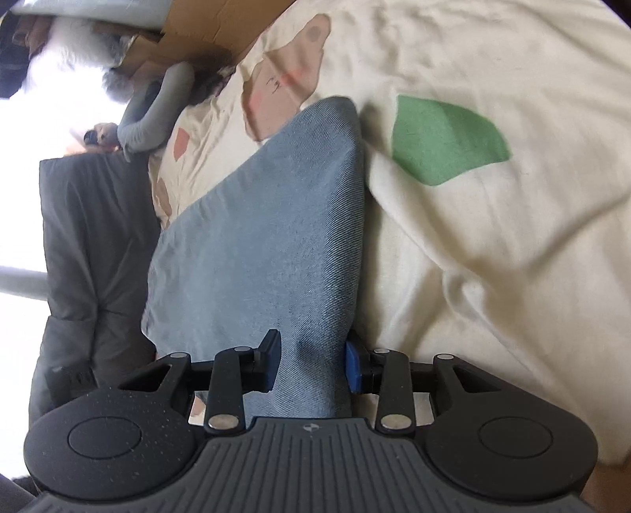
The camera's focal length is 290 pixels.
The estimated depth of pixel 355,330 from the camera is 0.14 meters.
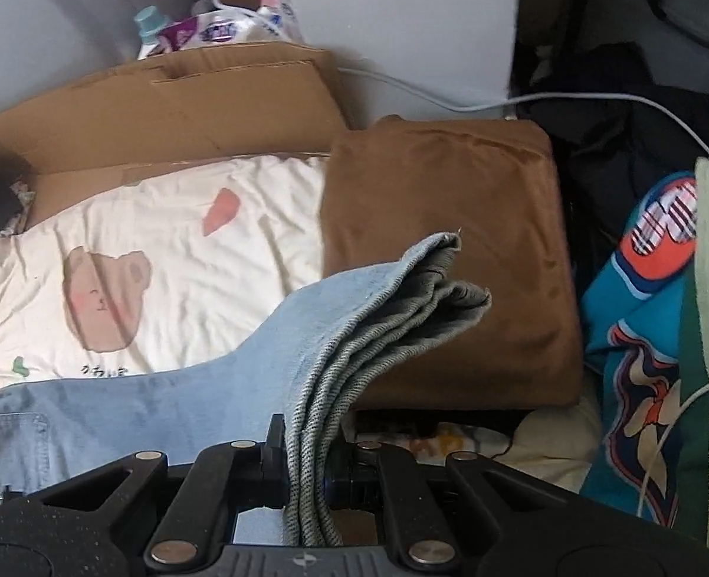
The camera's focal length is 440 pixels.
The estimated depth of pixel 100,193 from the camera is 0.71 meters.
